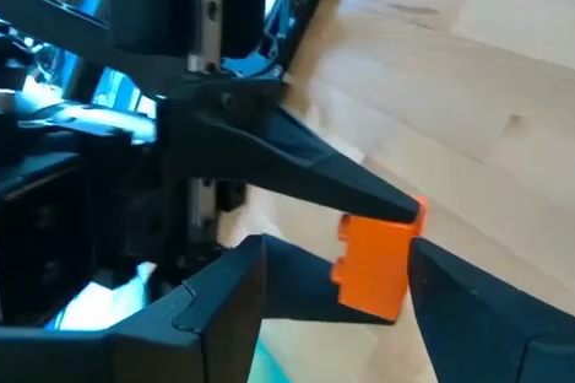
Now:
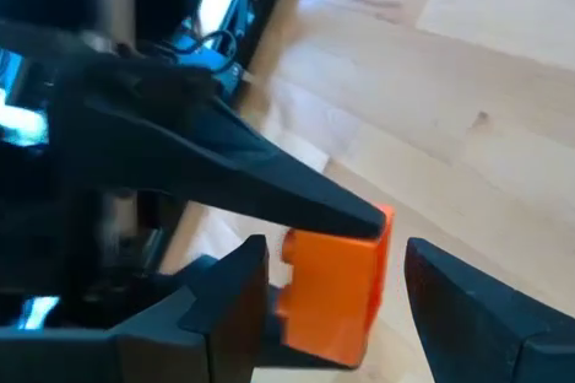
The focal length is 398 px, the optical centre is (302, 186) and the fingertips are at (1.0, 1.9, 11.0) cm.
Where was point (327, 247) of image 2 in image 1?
[374, 228]
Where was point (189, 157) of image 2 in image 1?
[269, 157]
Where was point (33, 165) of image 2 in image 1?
[146, 160]
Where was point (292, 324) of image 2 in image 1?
[345, 288]
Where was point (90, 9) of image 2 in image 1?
[193, 40]
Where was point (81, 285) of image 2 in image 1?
[175, 254]
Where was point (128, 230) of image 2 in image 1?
[208, 210]
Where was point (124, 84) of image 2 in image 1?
[220, 100]
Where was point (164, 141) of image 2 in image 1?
[252, 145]
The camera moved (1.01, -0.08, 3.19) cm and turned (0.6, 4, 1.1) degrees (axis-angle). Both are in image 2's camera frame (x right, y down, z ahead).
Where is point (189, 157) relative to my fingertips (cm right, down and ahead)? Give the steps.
In image 1: (269, 157)
Lens distortion: small
Corrected for the turn = (269, 157) rotated by (-0.6, -4, -1.1) degrees = (240, 162)
Disparity in x = 240 - 189 = 51 px
Pixels from centre = 240 - 302 = -62 px
Depth = (focal length * move right - pixels from centre * move ahead) / disparity = (398 * 1.01 - (-62) * 3.19) / 51 = (401.98 - (-197.78)) / 51 = 599.76 / 51 = 11.8 cm
Right of the camera = (x - centre x) * depth / focal length = (189 - 302) * 11.8 / 398 = -3.4 cm
Down from the camera = (y - centre y) * depth / focal length = (157 - 186) * 11.8 / 398 = -0.9 cm
From the fingertips = (right, down, depth) - fingertips = (-3.4, -0.9, 11.8) - (1.0, 1.9, 11.0) = (-4.4, -2.8, 0.8) cm
Would the fingertips close on that exact spot? no
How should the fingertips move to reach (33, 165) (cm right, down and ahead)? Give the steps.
In image 1: (146, 160)
Lens distortion: small
Corrected for the turn = (146, 160) rotated by (-0.6, -4, -1.1) degrees = (113, 167)
Disparity in x = 113 - 33 = 80 px
Pixels from centre = 113 - 302 = -189 px
Depth = (focal length * move right - pixels from centre * move ahead) / disparity = (398 * 1.01 - (-189) * 3.19) / 80 = (401.98 - (-602.91)) / 80 = 1004.89 / 80 = 12.6 cm
Right of the camera = (x - centre x) * depth / focal length = (33 - 302) * 12.6 / 398 = -8.5 cm
Down from the camera = (y - centre y) * depth / focal length = (165 - 186) * 12.6 / 398 = -0.7 cm
From the fingertips = (right, down, depth) - fingertips = (-8.5, -0.7, 12.6) - (1.0, 1.9, 11.0) = (-9.5, -2.6, 1.6) cm
Would the fingertips close on that exact spot? no
